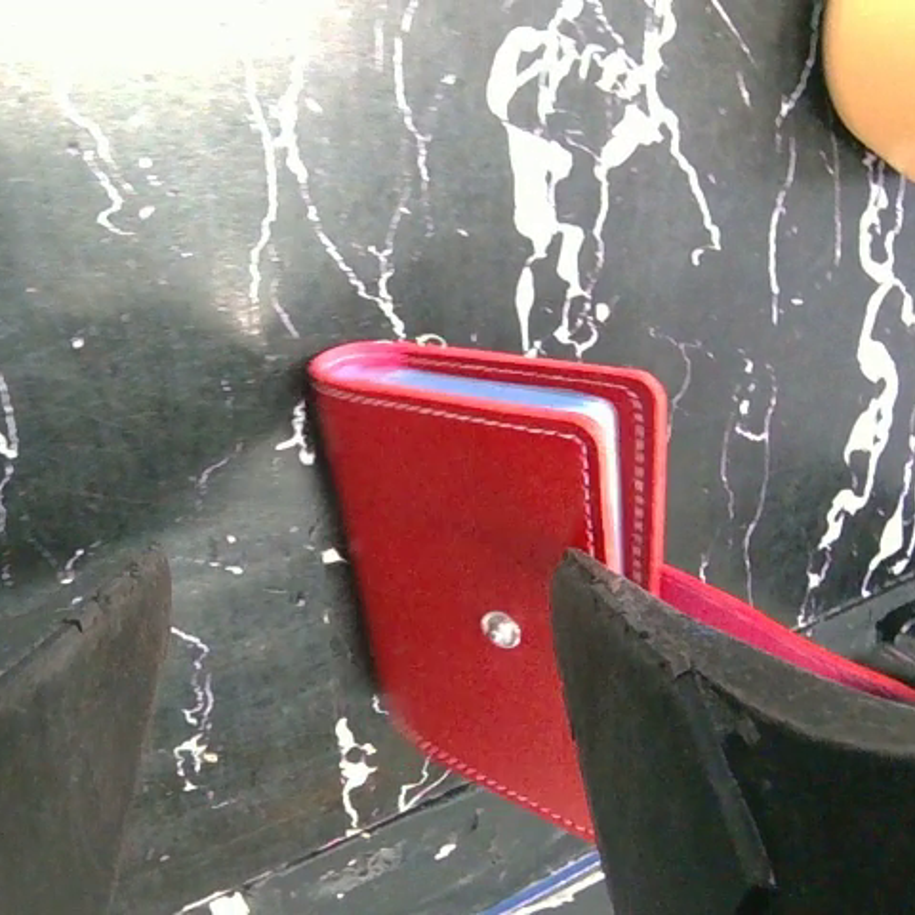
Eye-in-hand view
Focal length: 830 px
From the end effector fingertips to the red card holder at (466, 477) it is three centimetres.
